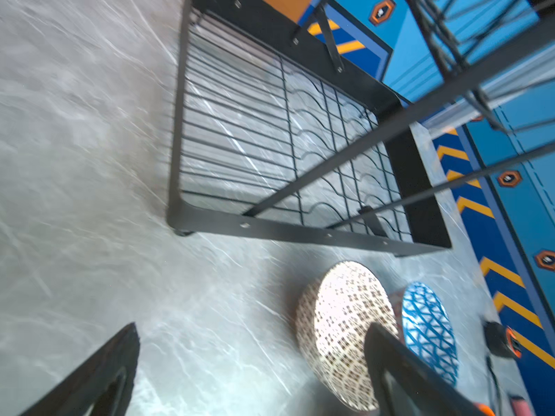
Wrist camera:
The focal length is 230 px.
Please tell me the depth of the spot at 310,260 as seen from the camera. No need to be exact.
0.30 m.

Is the spot at 125,308 less than 0.3 m away from where the picture was taken? True or false?
True.

I'm trying to figure out if the spot at 440,396 or the spot at 75,97 is closer to the camera. Which?
The spot at 440,396.

How far back from the lens is the spot at 51,97? No need to be exact.
0.18 m.

How far is the spot at 155,292 from where the picture was taken? No need to be exact.
0.18 m.

